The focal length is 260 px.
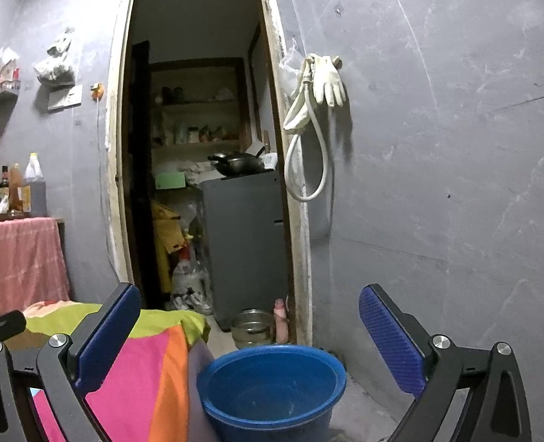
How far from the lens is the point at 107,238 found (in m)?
0.84

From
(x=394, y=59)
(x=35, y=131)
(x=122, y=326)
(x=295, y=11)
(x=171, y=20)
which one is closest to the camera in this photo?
(x=122, y=326)

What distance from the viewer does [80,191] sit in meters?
0.80

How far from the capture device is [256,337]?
115.3 cm

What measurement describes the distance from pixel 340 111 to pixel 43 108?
1207 millimetres

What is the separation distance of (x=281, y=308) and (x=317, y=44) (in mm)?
1202

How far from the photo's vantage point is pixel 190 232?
1.85 meters

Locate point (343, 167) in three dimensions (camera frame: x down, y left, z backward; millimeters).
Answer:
(-185, -255, -891)

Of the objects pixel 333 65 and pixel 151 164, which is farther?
pixel 151 164

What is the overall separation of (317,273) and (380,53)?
33.22 inches

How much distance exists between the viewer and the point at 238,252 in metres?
1.35

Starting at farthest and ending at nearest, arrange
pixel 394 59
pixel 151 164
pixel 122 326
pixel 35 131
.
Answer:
pixel 151 164, pixel 35 131, pixel 394 59, pixel 122 326

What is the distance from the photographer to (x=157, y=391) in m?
0.26

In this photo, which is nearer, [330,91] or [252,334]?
[330,91]

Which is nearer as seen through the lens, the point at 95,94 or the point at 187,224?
the point at 95,94

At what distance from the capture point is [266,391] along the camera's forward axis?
52.4cm

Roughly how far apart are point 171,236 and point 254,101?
129.8cm

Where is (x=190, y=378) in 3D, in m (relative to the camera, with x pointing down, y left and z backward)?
(0.241, 0.116, -0.330)

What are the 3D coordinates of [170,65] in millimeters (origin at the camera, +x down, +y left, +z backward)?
(-1423, 902, -1955)

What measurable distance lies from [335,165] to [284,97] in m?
0.36

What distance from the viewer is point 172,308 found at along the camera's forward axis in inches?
64.99

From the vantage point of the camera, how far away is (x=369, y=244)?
0.79m

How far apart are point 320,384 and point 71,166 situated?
3.529 feet
